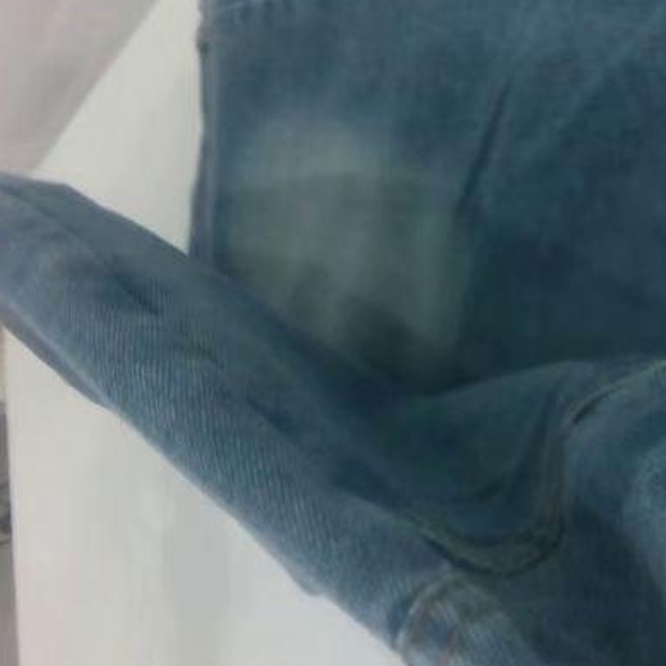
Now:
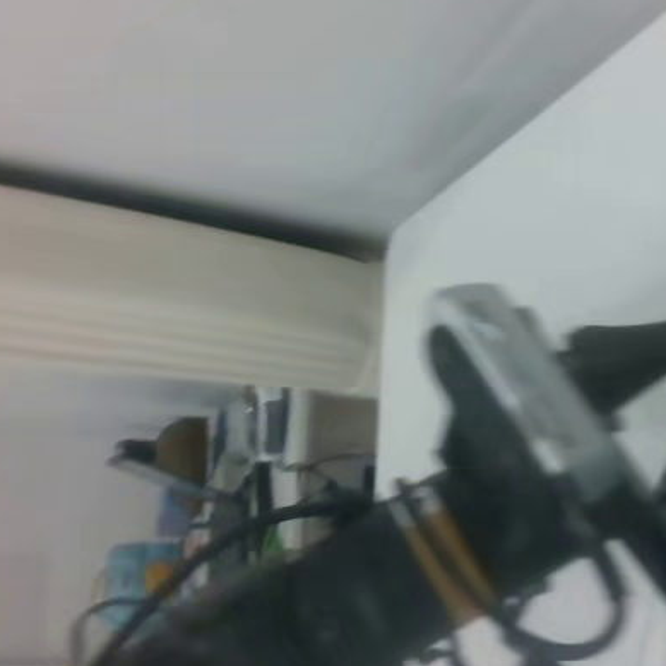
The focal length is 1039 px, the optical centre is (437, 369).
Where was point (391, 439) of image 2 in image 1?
[21, 435]
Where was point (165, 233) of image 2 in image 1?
out of view
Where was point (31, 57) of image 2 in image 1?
out of view
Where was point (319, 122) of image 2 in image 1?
out of view
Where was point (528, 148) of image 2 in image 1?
[104, 105]
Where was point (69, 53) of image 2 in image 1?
out of view
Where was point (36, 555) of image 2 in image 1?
out of view
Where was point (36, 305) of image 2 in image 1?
out of view
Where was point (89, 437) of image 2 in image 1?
out of view
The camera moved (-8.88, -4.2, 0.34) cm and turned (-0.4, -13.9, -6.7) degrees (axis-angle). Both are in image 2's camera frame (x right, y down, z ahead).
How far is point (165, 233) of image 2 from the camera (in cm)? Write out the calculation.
In image 1: out of view, so can't triangulate
Depth ≈ 99.2 cm
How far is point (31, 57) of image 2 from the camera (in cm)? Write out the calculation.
In image 1: out of view, so can't triangulate
Depth ≈ 72.8 cm
